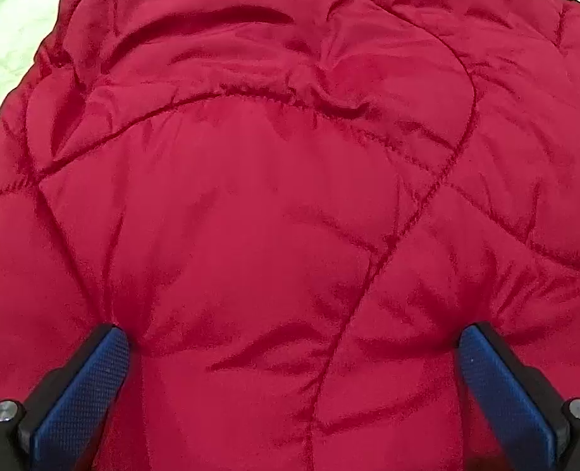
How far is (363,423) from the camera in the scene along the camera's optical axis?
0.093 m

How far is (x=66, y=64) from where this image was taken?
5.50 inches

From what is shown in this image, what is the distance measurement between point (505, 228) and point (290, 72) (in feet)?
0.284

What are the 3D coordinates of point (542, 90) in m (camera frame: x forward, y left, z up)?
(0.127, -0.104, 0.058)

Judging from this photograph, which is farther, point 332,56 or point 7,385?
point 332,56

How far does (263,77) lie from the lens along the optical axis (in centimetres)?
12.3

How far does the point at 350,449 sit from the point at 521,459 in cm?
4.4

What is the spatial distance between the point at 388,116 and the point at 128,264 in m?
0.091

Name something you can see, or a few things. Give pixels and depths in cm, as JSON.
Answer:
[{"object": "red quilted jacket", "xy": [288, 205], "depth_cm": 10.6}]

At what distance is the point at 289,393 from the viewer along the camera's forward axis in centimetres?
9.5

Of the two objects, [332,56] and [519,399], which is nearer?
[519,399]

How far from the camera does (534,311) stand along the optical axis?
0.325 feet

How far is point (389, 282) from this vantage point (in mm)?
101

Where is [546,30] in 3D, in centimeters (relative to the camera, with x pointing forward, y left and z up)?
(15.1, -13.5, 10.6)

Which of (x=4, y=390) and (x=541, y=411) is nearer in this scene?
(x=541, y=411)

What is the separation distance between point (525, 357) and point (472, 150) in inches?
2.62

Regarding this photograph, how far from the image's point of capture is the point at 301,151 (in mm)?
112

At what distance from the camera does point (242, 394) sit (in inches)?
3.76
